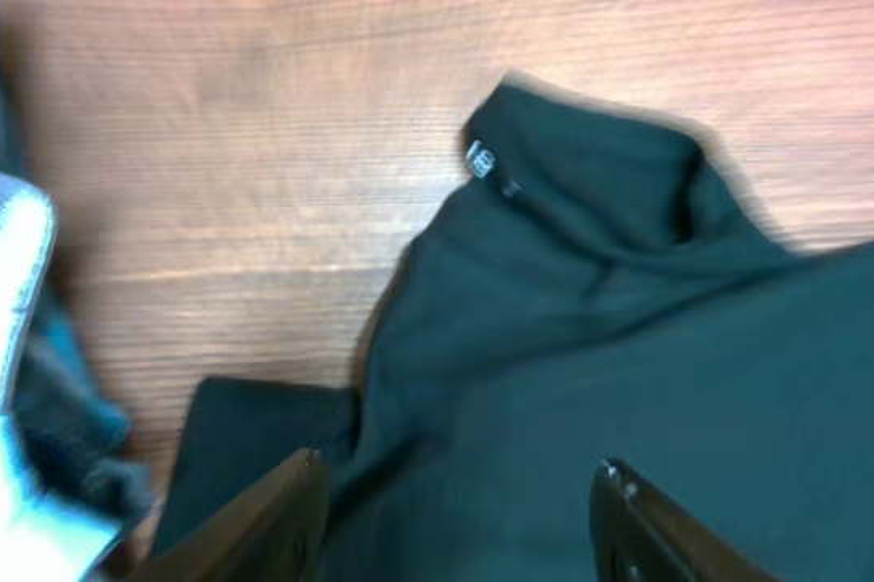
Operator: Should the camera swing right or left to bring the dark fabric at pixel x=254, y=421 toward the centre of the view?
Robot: left
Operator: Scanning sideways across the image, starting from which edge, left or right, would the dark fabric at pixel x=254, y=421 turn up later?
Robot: right
